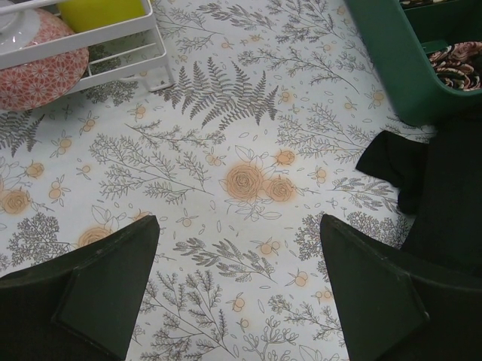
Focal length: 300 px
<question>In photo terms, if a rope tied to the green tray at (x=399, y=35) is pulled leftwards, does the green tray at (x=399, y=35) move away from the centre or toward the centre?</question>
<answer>toward the centre</answer>
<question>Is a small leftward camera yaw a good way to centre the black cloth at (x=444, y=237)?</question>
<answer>no</answer>
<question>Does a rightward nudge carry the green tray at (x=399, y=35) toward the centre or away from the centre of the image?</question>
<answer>away from the centre</answer>
